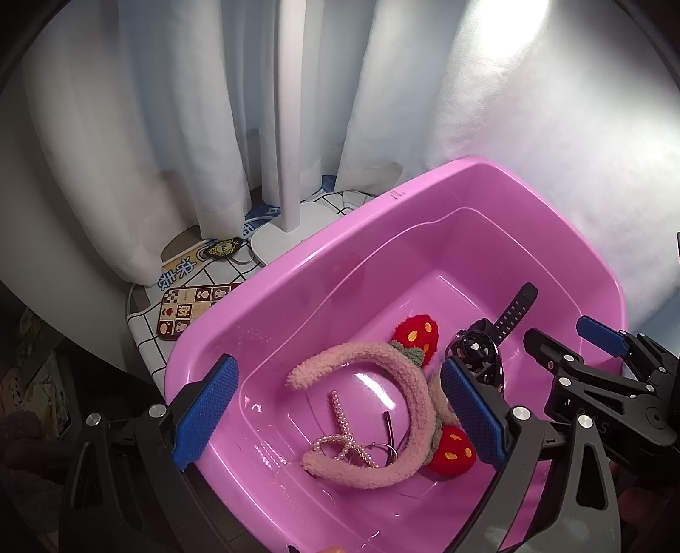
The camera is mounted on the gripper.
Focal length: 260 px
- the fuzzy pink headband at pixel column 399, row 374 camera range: 10 in.
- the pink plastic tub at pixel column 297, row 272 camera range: 5 in.
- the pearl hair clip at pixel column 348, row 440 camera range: 9 in.
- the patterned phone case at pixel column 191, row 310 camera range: 12 in.
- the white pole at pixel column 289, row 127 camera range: 9 in.
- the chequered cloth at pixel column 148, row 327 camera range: 11 in.
